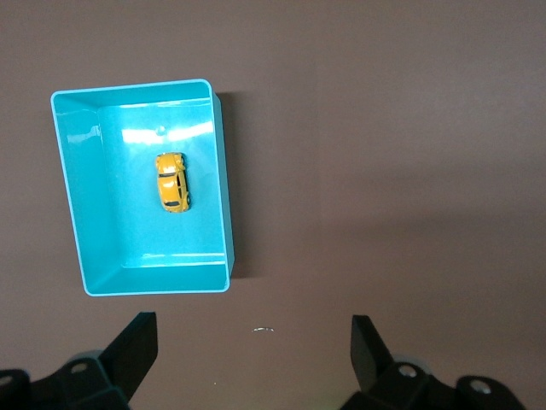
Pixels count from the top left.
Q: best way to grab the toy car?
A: Gently, across its two long sides
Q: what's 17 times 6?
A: 102
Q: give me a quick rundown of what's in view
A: A small yellow toy car sits inside a light blue rectangular bin on a plain brown surface. Two black gripper fingers show at the bottom edge, and the rest of the surface is mostly empty apart from a tiny shiny mark.
Q: Estimate, in the real 3D scene, the distance from the bin seen at (90,214) to the car seen at (172,181). [metres] No need to be exact. Format: JSON
A: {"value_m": 0.15}
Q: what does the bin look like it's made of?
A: It looks like glossy plastic.
Q: Tell me the distance between the camera and the bin seen at (90,214). [metres] No need to be exact. Format: JSON
A: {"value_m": 0.55}
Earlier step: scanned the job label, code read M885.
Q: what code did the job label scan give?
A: M885
Q: Hey, which is nearer the camera, the car seen at (172,181) or the spot at (160,319)? Format: JSON
A: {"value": "car seen at (172,181)"}
